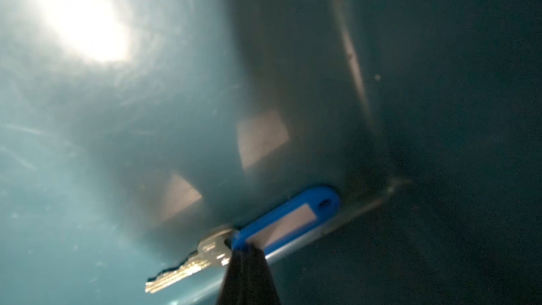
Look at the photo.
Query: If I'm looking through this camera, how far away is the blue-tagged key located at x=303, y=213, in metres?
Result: 0.093
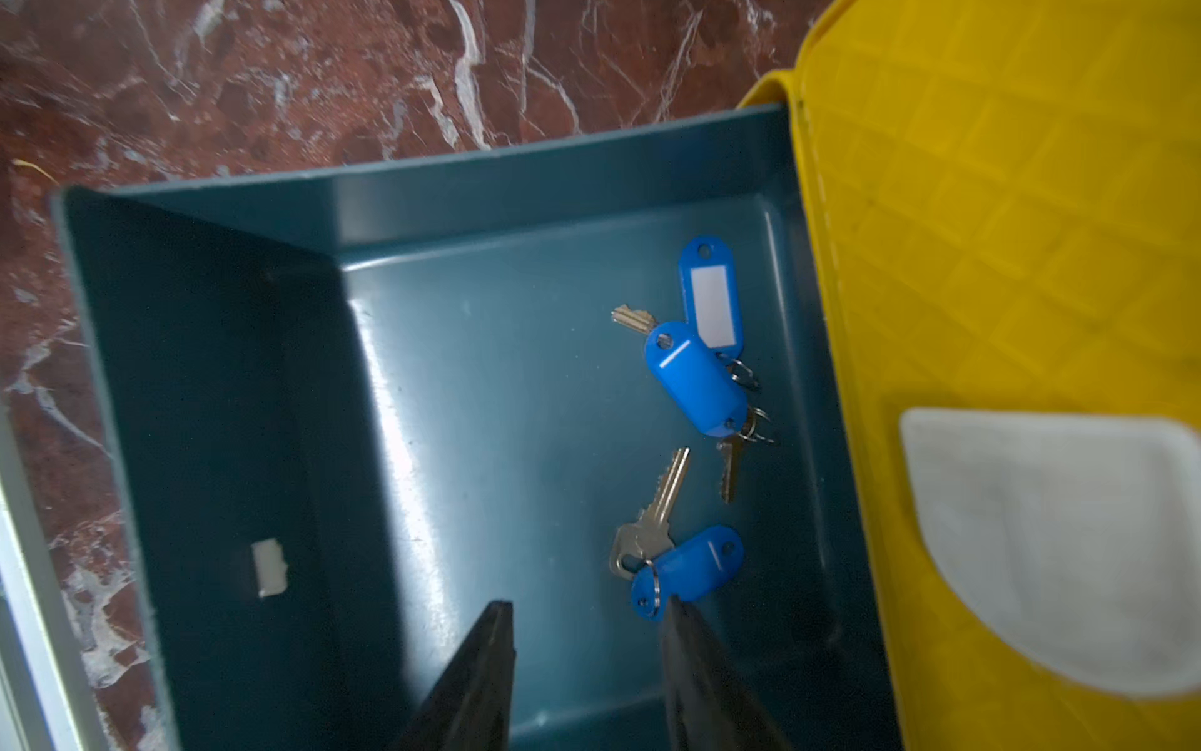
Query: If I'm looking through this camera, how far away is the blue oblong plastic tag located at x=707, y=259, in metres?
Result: 0.169
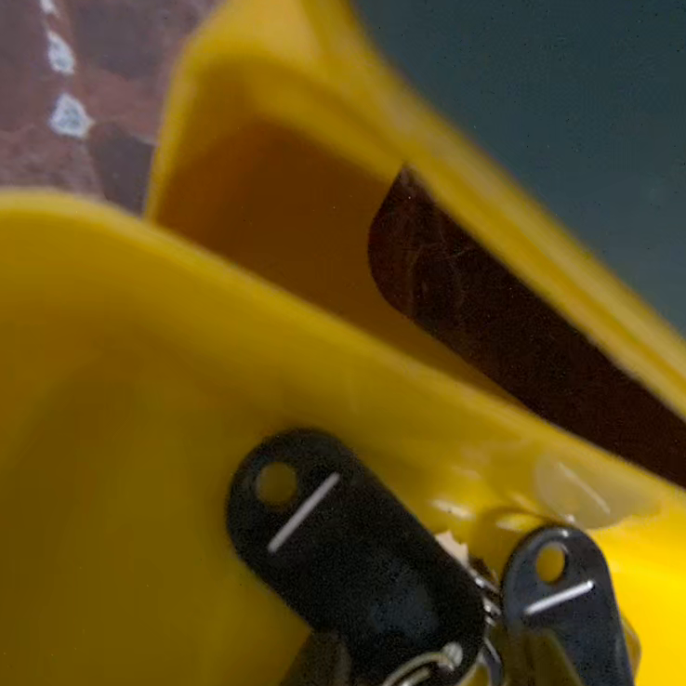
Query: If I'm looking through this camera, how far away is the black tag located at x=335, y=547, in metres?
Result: 0.101
